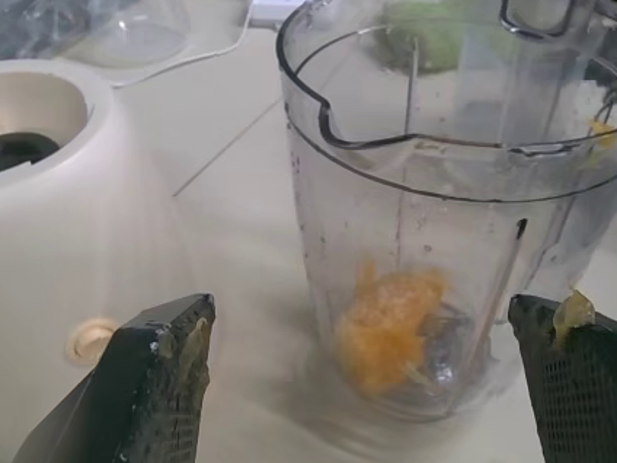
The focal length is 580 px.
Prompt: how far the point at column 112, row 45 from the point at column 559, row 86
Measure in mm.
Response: 477 millimeters

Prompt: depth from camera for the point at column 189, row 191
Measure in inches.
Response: 16.8 inches

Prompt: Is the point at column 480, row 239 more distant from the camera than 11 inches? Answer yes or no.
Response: no

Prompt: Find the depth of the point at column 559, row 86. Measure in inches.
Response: 9.4 inches

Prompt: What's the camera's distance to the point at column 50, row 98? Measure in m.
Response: 0.257 meters

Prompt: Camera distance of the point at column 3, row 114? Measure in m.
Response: 0.252 meters

